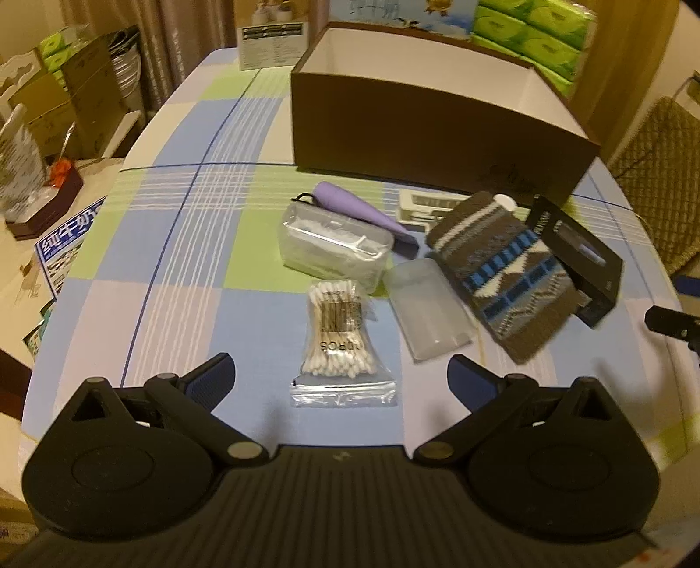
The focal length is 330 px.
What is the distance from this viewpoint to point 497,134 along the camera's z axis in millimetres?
279

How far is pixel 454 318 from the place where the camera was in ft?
0.830

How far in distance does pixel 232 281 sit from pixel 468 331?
20.1cm

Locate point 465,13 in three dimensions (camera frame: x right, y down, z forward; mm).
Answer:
(214, -490, 412)

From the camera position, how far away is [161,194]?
1.053 feet

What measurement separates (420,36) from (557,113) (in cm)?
23.3

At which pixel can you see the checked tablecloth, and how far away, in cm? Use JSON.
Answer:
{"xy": [184, 245], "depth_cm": 28.6}

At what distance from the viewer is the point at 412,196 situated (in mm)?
308

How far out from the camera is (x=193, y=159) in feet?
1.160

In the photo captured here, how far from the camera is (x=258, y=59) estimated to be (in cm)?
48.4

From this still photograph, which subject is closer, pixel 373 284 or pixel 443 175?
pixel 373 284

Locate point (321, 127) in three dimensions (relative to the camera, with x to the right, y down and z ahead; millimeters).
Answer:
(-28, -157, 301)

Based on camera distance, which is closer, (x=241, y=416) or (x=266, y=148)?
(x=241, y=416)

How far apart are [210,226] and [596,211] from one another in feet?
1.679

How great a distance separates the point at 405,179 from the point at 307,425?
27.2cm

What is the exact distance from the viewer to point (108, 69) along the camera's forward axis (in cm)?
76.4

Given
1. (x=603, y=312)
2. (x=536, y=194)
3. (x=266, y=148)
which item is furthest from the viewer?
(x=266, y=148)

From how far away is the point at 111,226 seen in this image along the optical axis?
29.1cm
